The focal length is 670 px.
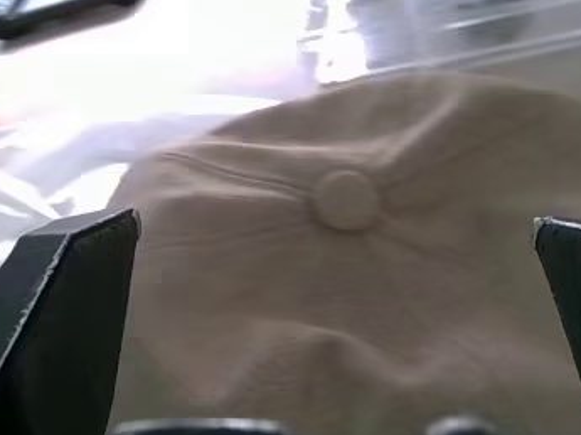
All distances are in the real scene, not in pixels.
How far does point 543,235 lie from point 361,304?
8.6cm

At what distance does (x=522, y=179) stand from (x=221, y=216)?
9.4cm

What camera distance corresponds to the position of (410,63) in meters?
0.41

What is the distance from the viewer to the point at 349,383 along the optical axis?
159 millimetres

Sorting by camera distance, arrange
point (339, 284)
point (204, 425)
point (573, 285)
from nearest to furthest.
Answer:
point (204, 425) → point (573, 285) → point (339, 284)

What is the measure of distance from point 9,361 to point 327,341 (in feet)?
0.37

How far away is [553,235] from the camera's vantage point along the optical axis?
0.325ft

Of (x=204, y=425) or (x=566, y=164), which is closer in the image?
(x=204, y=425)

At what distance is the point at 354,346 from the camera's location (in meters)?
0.17

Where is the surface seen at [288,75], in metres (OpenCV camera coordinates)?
(-0.001, -0.098, 0.455)

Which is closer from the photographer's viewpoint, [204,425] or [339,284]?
[204,425]

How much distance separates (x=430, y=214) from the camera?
19.8 centimetres

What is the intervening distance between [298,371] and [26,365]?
0.10 m

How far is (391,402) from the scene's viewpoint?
0.16 meters

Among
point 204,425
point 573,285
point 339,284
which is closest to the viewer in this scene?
point 204,425

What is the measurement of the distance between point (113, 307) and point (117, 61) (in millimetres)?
539

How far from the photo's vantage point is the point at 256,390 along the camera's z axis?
16.3 centimetres

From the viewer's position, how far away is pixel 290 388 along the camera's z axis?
6.29 inches

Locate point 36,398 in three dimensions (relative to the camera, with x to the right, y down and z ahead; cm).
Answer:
(-2.5, 1.7, 6.4)

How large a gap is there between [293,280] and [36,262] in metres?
0.12

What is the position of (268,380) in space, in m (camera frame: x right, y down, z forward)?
(-0.005, 0.039, 0.162)

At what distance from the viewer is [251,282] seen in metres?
0.19
